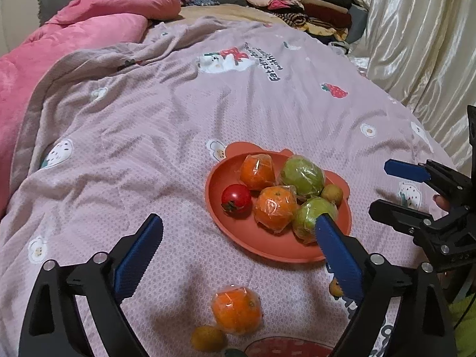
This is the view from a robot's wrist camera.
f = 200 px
<question>Suppose the green fruit at (316, 206) gets nudged to the left in the picture; would it end up more centred?</question>
<answer>Yes.</answer>
<question>Spin the picture half a turn in its own plane. Which side of the green fruit at (316, 206) is the orange at (237, 309) on then, left or right?</question>
<answer>Right.</answer>
<question>With one ping from a sonar on the camera, would it pick up the echo off the orange at (237, 309) before the one off the green fruit at (316, 206)?</question>
<answer>Yes.</answer>
<question>If they were exactly equal in size, which would fill more of the frame: the green fruit at (316, 206) or the orange at (237, 309)?</question>
<answer>The orange.</answer>
